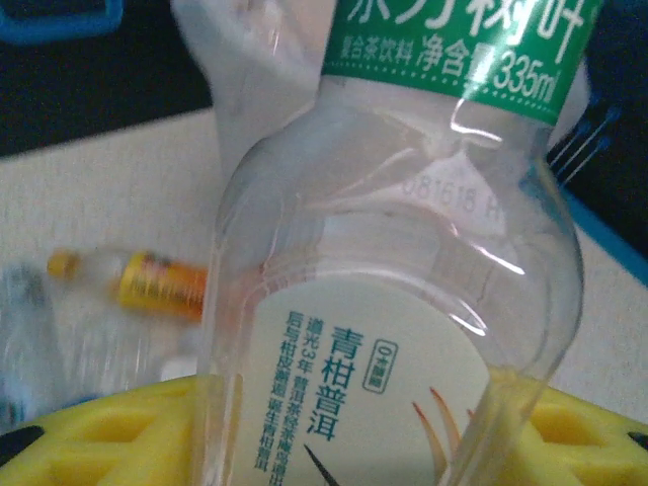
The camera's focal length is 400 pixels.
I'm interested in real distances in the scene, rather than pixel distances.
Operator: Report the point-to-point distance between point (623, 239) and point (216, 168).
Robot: I get 63.4 cm.
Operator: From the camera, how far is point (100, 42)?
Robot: The camera is 46.1 cm from point (100, 42).
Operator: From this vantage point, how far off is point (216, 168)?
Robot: It's roughly 54.8 cm from the lens.
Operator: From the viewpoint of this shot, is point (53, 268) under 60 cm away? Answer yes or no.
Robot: Yes.
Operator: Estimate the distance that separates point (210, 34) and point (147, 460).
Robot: ~21.1 cm
